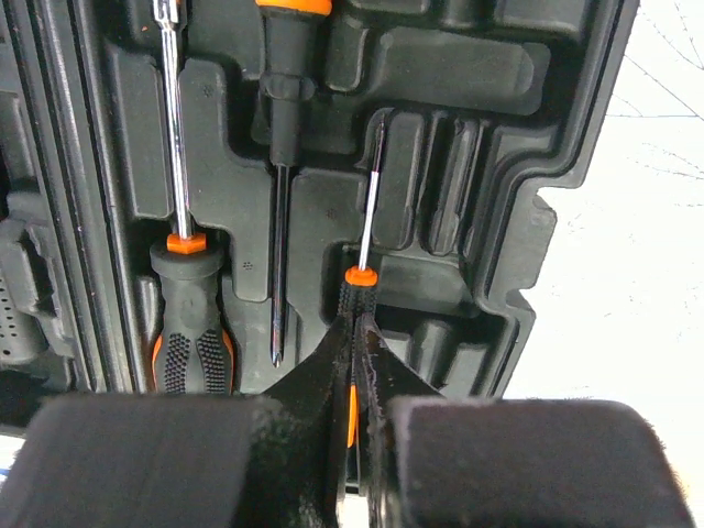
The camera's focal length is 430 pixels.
1. whether pixel (322,348) is farther from the viewer than pixel (343,183)
Write 1 for yes and 0 for no.
0
2. Tell me the distance from the viewpoint to pixel (540,328).
It's about 17.7 cm away.
3. How far into the scene is pixel (134,75), counting from the camera?
12.7 cm or so.
4. What distance is pixel (171,195) from the camera at?
Roughly 14.3 cm from the viewpoint.
5. What's the depth to pixel (622,41)?
It's 10.3 cm away.
6. the depth at pixel (287,350)?
Somewhere near 16.9 cm.
7. So how far is pixel (134,75) from pixel (343,183)?
Roughly 7.0 cm.
